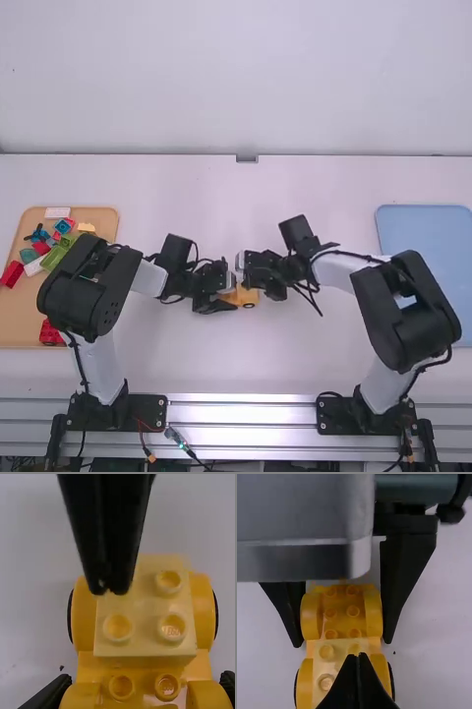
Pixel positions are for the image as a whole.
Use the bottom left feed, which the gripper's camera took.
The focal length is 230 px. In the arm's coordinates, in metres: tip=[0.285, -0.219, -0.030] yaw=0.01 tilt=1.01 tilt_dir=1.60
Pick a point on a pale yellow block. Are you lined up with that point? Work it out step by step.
Pale yellow block: at (145, 630)
Spot straight below the gripper: (146, 686)
Offset right in the picture ~ 0.000 m
Offset up in the picture ~ 0.011 m
Picture right, in the arm's axes = (cos(yaw), sin(yaw)) = (cos(0.01), sin(0.01)) = (1.000, 0.010)
Picture up, in the arm's axes = (-sin(yaw), cos(yaw)) = (-0.010, 1.000)
Move = offset right * picture right + offset up * picture up = 0.000 * (1.000, 0.010) + 0.011 * (-0.010, 1.000) = (0.000, 0.011) m
Goal = tip + move = (0.285, -0.219) + (0.000, 0.011) = (0.285, -0.208) m
Distance to move = sqrt(0.000**2 + 0.011**2) = 0.011 m
Lined up (within 0.02 m)? 0.011 < 0.02, so yes
